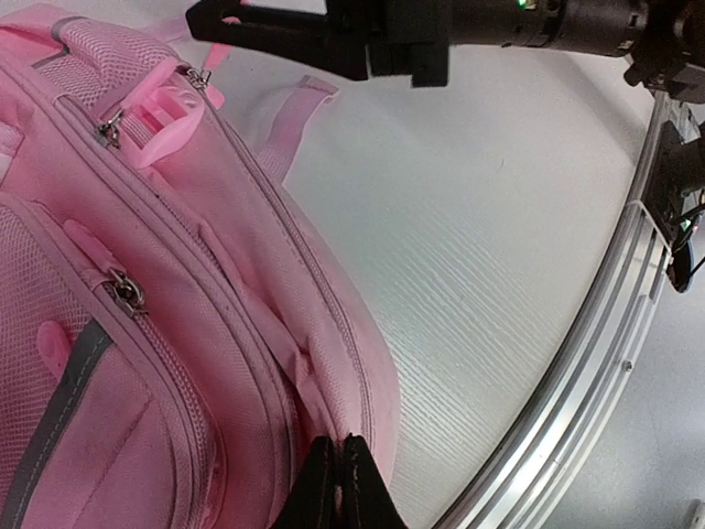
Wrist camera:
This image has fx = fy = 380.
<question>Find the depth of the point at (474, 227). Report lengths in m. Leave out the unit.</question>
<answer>0.287</answer>
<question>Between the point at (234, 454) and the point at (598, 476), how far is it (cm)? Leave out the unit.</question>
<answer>37.7</answer>
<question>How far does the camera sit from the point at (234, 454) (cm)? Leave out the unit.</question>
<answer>10.2</answer>
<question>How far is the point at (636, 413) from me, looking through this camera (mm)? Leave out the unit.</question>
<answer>296</answer>
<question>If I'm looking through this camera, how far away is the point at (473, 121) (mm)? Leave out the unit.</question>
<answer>305</answer>
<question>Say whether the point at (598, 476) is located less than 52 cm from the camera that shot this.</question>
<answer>Yes.</answer>
